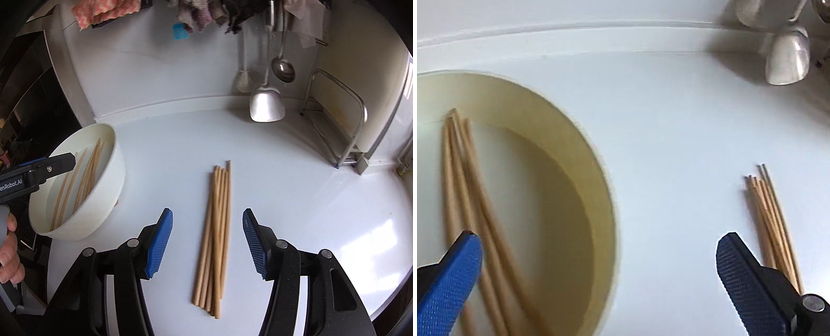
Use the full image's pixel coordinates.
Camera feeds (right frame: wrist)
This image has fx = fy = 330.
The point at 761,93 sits 0.416 m from the camera.
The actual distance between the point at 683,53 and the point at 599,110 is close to 0.171 m.
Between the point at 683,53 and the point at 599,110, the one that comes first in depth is the point at 599,110.
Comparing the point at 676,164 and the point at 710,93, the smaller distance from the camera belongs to the point at 676,164.
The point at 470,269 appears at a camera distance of 0.099 m.
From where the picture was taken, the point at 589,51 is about 0.405 m away.
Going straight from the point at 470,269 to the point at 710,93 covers 0.364 m.
